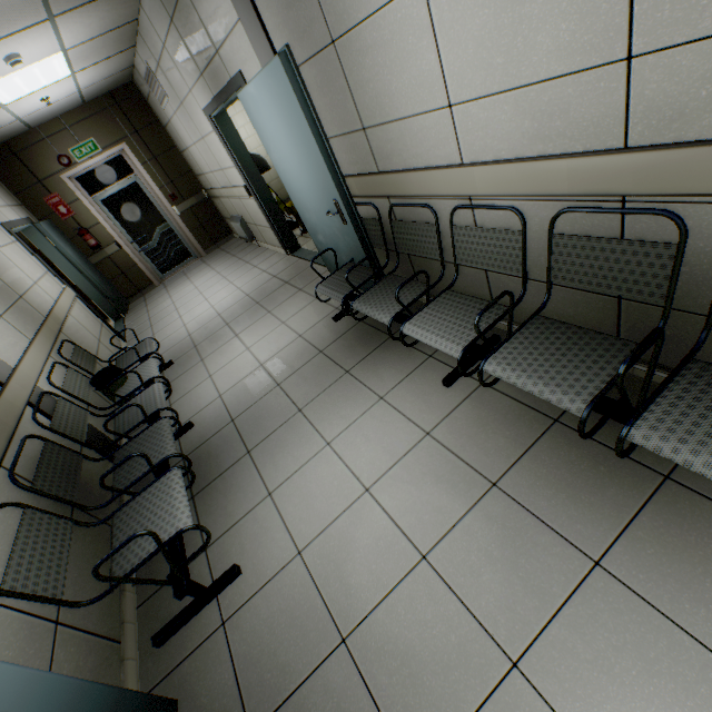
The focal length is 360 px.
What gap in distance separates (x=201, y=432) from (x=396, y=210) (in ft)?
8.29

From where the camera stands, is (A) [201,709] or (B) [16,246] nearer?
(A) [201,709]

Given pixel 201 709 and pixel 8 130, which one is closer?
pixel 201 709

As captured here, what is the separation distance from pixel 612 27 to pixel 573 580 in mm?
1977

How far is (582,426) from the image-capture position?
4.69 ft

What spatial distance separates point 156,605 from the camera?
2.10 meters

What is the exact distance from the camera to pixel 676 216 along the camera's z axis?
1300 millimetres

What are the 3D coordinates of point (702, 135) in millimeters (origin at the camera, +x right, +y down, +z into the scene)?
(1120, -714, 1150)

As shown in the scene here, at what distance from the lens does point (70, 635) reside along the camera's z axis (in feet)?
5.56

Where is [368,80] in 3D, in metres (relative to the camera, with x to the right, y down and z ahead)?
(0.08, -1.64, 2.12)

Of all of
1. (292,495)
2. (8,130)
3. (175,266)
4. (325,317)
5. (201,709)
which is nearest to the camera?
(201,709)

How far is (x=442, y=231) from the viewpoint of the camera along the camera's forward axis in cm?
247

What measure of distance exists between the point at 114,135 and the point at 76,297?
3715 mm

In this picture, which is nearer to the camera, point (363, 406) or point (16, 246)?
point (363, 406)

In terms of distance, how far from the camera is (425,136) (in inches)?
80.8

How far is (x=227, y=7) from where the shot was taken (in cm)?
280

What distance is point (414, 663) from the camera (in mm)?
1427

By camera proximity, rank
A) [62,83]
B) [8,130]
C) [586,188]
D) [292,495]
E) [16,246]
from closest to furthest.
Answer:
[586,188]
[292,495]
[16,246]
[62,83]
[8,130]

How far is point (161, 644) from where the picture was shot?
1906mm

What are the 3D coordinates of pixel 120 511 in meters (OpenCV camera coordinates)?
(-1.40, 0.93, 2.12)

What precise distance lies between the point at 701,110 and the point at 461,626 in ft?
6.61

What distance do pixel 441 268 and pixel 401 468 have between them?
5.09ft

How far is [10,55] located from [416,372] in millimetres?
5215
